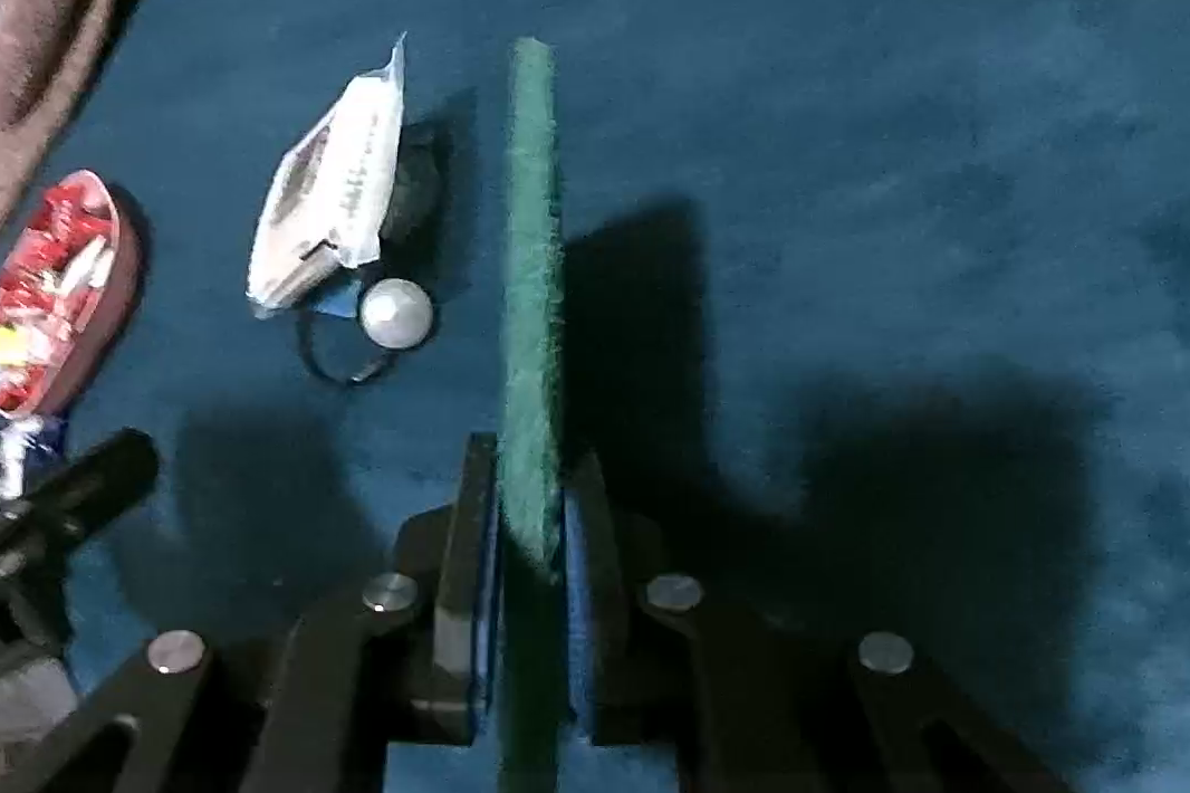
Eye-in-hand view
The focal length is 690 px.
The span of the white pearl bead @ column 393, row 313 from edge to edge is 1 in.
